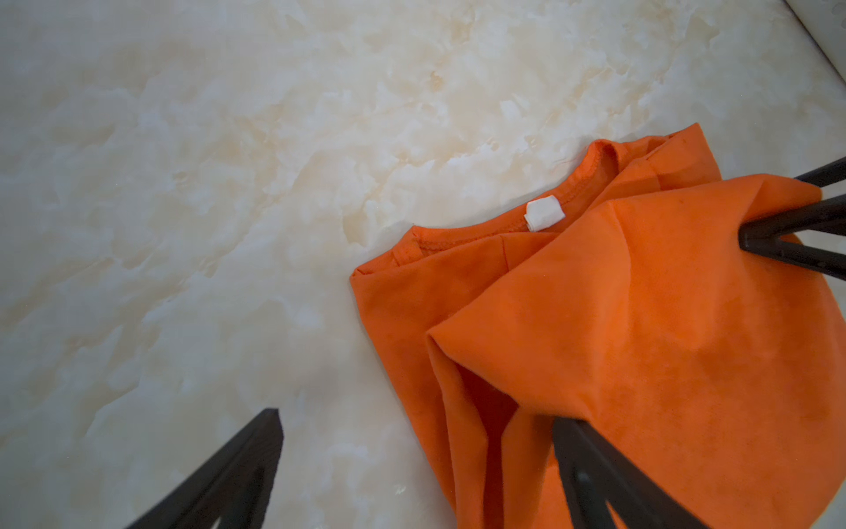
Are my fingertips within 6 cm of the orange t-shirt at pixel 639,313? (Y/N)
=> N
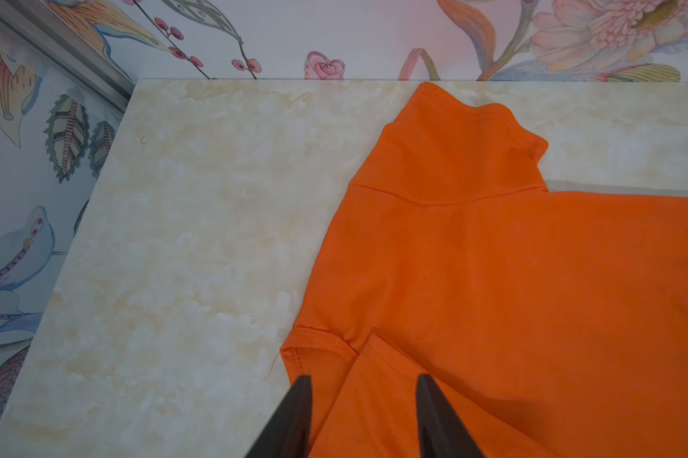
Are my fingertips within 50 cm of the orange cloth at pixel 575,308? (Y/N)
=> Y
